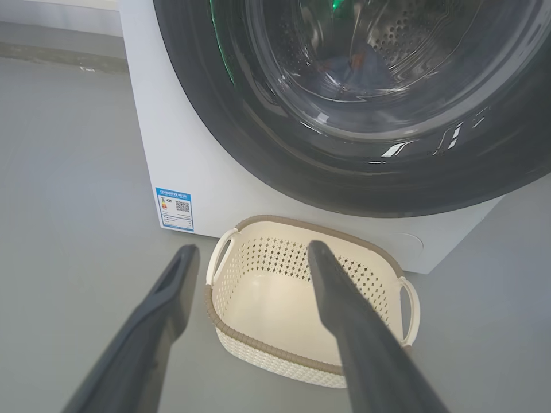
(1) Which is at a greater distance from the camera, the point at column 528, row 112 or the point at column 16, row 45?
Solution: The point at column 16, row 45 is the more distant one.
(2) i need the depth for the point at column 213, row 18
No need to be exact.
Solution: Roughly 29 cm from the viewpoint.
(3) i need the depth for the point at column 138, row 234
No need to be exact.
Solution: Maybe 57 cm.
(4) Depth check: is the point at column 208, row 322 in front of the point at column 46, row 216 from the camera's point of view? (yes/no)
Solution: Yes
(5) Tell me the distance from the viewpoint to the point at column 7, row 181. No need to be exact.
Solution: About 60 cm.
(6) how far between the point at column 208, row 322 and the point at column 528, row 112
No need to be exact.
Solution: Just about 52 cm.
(7) Based on this photo, what's the distance between the point at column 7, row 181 and the point at column 138, row 234? No need to be exact.
Solution: approx 36 cm
(8) Find the distance between the point at column 46, row 216 and the point at column 16, row 45. No need to be exact.
Solution: approx 83 cm
